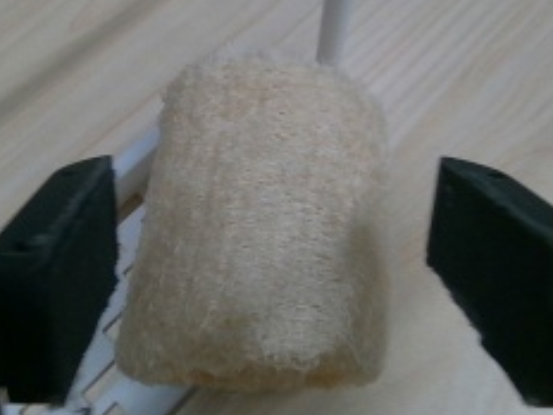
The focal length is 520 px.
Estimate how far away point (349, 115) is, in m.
0.12
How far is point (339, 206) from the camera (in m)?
0.11
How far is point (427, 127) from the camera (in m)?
0.19
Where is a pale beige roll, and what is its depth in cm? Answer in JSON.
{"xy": [258, 294], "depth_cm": 10.1}
